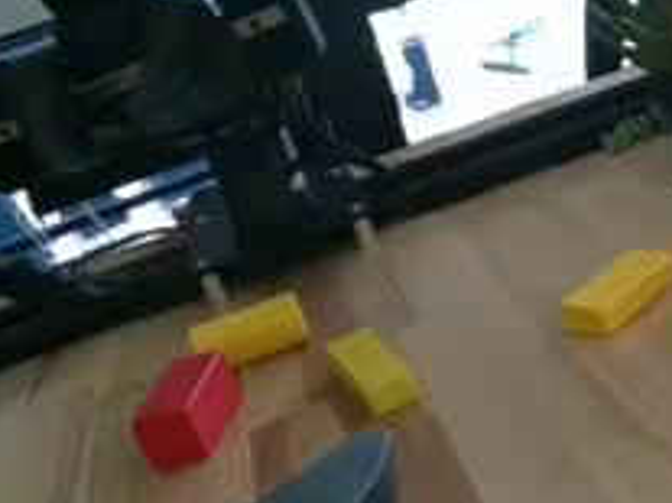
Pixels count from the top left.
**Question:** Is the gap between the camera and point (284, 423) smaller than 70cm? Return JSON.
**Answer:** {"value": true}

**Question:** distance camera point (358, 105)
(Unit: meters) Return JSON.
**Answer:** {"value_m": 1.115}

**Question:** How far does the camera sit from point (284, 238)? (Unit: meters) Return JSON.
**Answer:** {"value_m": 0.728}

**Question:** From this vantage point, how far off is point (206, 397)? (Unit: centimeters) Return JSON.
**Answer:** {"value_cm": 53.4}

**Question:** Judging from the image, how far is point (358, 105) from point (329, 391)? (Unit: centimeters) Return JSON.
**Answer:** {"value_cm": 61.6}

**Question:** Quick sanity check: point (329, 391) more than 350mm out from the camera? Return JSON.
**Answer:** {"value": true}

